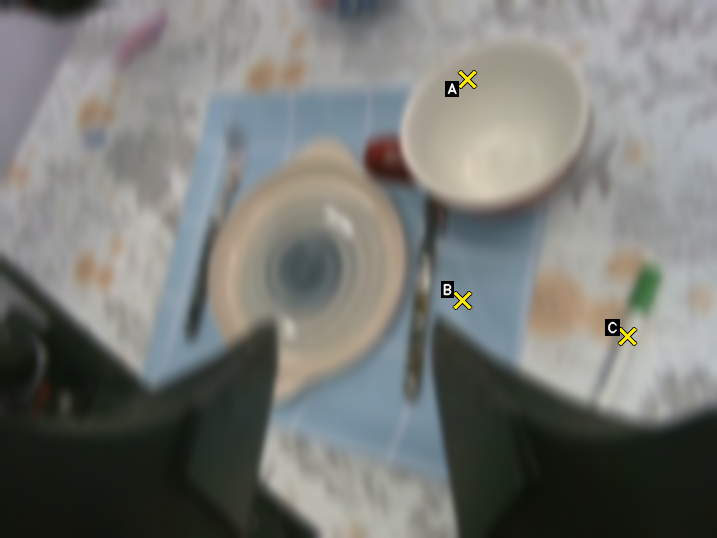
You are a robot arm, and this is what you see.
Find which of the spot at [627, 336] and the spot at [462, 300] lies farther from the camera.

The spot at [462, 300]

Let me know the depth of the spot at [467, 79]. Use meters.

0.296 metres

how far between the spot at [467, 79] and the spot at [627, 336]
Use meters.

0.198 metres

